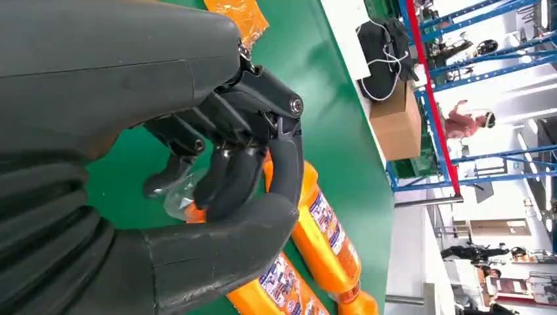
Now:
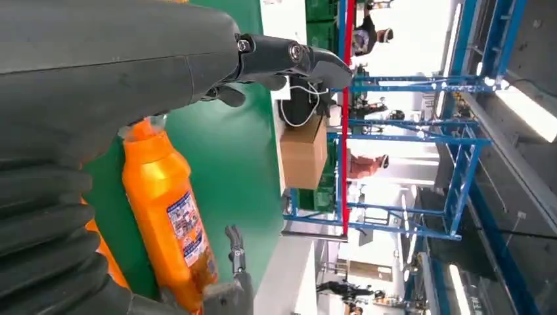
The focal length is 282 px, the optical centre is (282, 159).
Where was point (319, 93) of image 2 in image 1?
[399, 59]
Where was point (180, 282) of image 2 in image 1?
[333, 270]
